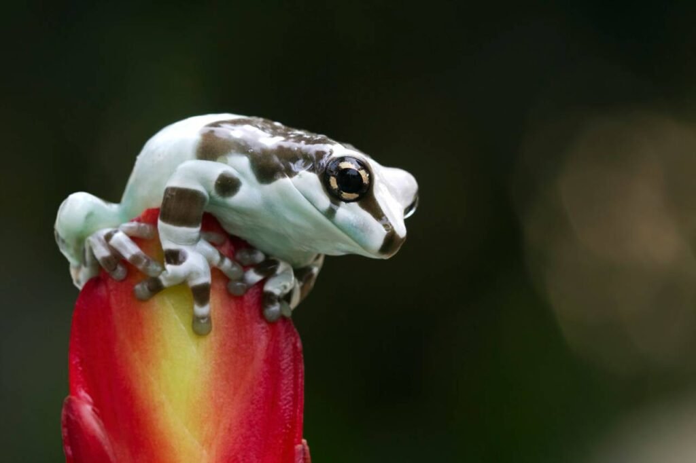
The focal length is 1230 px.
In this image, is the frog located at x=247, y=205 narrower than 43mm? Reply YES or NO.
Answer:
YES
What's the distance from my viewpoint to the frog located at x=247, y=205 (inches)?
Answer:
6.0in
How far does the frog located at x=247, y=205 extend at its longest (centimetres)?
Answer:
4.5cm
